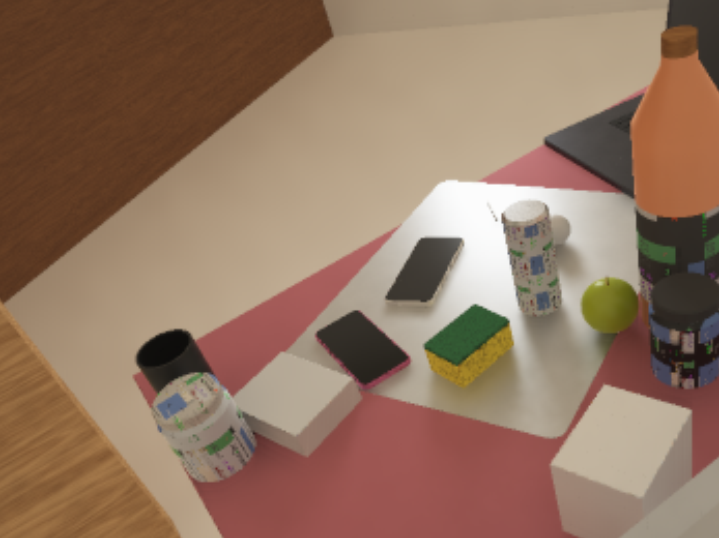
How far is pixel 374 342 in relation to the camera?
89.3cm

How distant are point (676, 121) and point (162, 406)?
1.852 feet

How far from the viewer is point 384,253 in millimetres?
1067

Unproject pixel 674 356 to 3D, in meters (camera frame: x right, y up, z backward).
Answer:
(0.303, -0.084, -0.675)

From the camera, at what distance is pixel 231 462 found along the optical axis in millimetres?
777

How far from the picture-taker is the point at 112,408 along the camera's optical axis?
8.364 feet

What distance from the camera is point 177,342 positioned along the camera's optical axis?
86.2cm

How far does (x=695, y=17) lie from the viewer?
1.11 m

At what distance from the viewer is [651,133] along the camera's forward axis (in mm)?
648

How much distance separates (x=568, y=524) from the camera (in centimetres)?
59.8

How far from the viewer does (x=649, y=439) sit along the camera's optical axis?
0.55m

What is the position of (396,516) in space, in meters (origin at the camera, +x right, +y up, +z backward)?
(0.035, -0.236, -0.680)

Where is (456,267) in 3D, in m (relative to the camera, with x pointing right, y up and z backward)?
(0.131, 0.001, -0.985)
